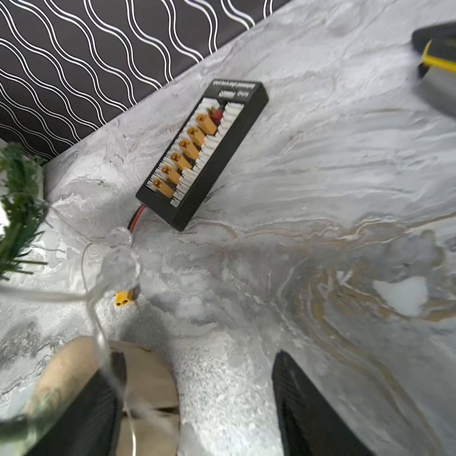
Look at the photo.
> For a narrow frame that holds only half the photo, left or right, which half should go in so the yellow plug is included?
left
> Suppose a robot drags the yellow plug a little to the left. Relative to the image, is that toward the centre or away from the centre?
away from the centre
